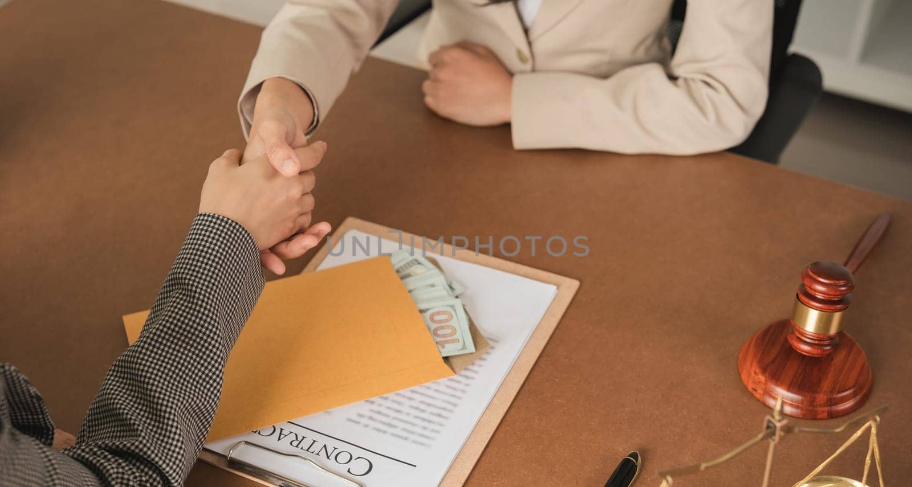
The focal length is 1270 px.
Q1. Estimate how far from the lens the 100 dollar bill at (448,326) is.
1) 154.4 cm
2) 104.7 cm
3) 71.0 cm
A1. 2

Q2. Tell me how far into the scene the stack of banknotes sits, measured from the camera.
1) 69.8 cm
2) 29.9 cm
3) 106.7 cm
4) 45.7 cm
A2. 3

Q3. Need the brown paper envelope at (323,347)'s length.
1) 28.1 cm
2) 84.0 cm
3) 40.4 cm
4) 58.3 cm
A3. 1

